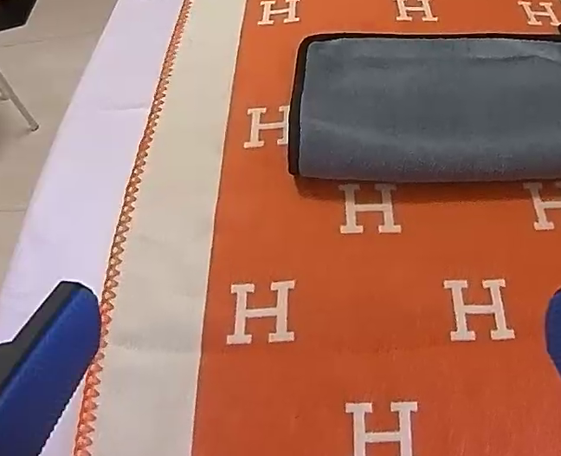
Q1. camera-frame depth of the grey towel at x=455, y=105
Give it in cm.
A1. It's about 43.5cm away.

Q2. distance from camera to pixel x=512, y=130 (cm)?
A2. 40.5cm.

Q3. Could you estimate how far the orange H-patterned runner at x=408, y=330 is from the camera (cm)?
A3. Around 34.8cm.

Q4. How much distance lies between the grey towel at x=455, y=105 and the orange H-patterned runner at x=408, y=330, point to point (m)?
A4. Close to 0.206m.

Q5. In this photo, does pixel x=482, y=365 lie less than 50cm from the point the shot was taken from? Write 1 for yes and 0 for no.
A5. 1

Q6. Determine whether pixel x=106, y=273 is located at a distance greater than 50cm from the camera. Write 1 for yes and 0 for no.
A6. 0

